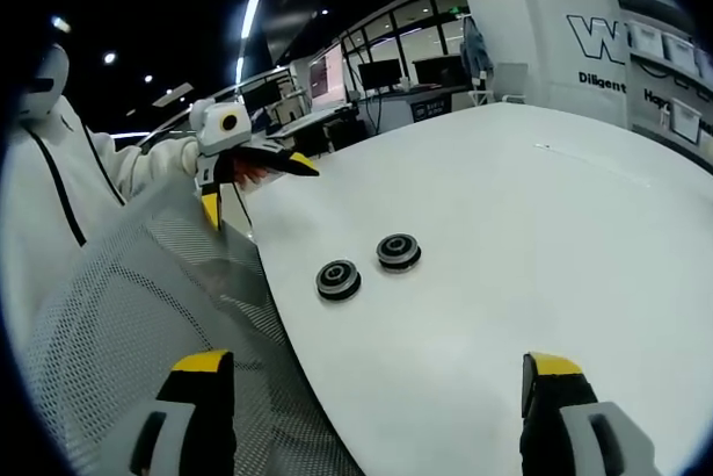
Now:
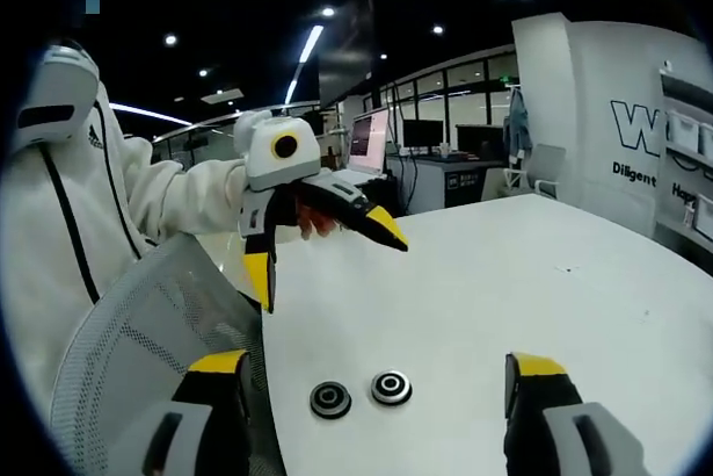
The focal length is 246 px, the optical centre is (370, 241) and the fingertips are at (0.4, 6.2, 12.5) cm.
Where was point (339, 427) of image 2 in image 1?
[350, 306]
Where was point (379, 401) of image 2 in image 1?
[388, 265]
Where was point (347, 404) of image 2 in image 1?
[355, 276]
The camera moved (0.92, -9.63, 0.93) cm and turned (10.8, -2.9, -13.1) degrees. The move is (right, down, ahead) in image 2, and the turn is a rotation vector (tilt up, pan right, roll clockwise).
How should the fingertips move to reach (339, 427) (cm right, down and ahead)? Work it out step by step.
Match in image 1: (350, 306)
Lens distortion: too large to triangulate
Estimated depth ≈ 20.1 cm
Right of the camera ≈ -3.2 cm
Down from the camera ≈ 19.4 cm
Offset = (right, down, depth) - fingertips = (-3.2, 19.4, 20.1) - (0.4, 6.2, 12.5) = (-3.6, 13.2, 7.6) cm
Is that point where the fingertips would close? no
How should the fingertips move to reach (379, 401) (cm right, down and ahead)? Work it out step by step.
Match in image 1: (388, 265)
Lens distortion: too large to triangulate
Estimated depth ≈ 22.0 cm
Right of the camera ≈ 1.0 cm
Down from the camera ≈ 16.8 cm
Offset = (right, down, depth) - fingertips = (1.0, 16.8, 22.0) - (0.4, 6.2, 12.5) = (0.6, 10.6, 9.5) cm
Is that point where the fingertips would close? no
